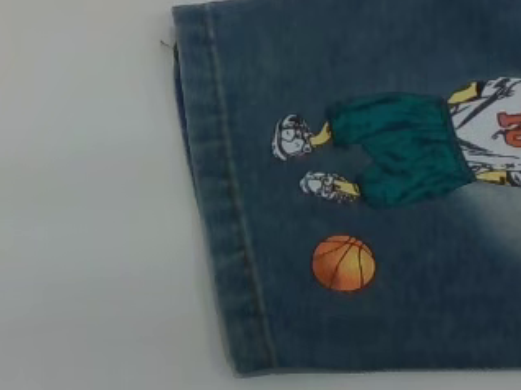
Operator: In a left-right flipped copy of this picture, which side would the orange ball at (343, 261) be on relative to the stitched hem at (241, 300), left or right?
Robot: Left
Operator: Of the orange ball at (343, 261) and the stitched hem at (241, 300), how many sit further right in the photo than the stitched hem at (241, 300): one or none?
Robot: One
